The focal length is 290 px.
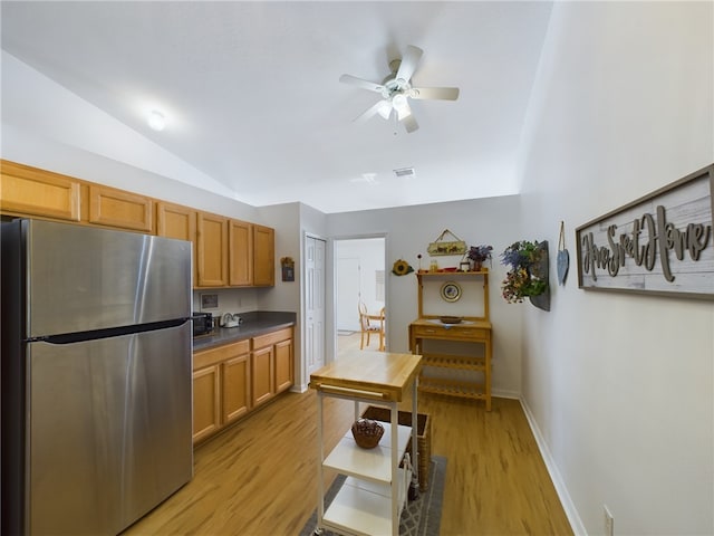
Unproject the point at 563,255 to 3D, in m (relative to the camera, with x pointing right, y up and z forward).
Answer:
(1.26, 0.08, 1.77)

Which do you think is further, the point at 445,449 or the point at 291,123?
the point at 291,123

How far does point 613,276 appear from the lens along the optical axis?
1164 millimetres

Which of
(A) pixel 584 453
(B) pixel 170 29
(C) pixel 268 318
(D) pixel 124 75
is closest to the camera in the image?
(A) pixel 584 453

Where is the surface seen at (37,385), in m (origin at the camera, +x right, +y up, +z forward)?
(-1.48, -0.54, 1.35)

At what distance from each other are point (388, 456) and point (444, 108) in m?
2.79

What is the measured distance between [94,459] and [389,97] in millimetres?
2905

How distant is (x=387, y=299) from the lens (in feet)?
13.1

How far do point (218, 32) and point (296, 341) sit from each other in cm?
302

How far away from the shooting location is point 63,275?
4.68 ft

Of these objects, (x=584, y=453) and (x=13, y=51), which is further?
(x=13, y=51)

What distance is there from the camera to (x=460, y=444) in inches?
97.1

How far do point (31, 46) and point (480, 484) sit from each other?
4533 millimetres

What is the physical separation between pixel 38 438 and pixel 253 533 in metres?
1.17

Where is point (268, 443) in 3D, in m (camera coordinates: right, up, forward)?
(-0.77, -1.52, 2.52)

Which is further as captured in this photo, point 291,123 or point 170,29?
point 291,123

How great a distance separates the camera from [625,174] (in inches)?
42.4

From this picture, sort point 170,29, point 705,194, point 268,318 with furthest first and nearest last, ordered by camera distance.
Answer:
point 268,318
point 170,29
point 705,194

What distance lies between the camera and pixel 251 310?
379 centimetres

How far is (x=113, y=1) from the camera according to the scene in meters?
1.86

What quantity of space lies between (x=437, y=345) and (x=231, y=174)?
3579 millimetres

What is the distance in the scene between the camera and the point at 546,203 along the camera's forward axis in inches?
86.7

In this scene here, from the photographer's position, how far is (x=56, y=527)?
1397 mm
